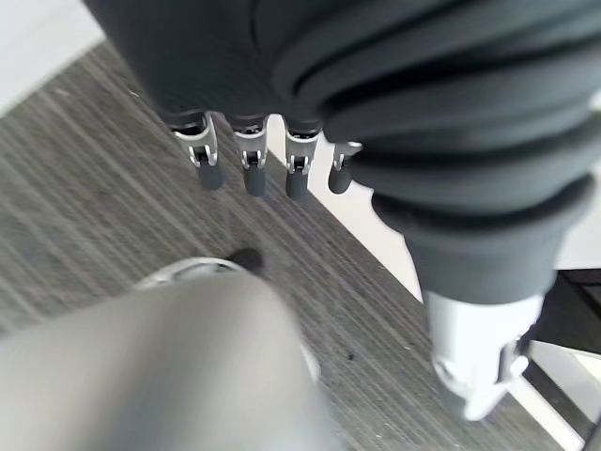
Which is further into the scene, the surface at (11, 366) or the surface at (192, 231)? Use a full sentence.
Of the surface at (11, 366) and the surface at (192, 231), the one farther from the camera is the surface at (192, 231).
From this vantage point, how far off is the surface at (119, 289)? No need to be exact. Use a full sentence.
The camera is separated from the surface at (119, 289) by 60 centimeters.
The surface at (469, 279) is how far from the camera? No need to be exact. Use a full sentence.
The surface at (469, 279) sits 12 centimeters from the camera.
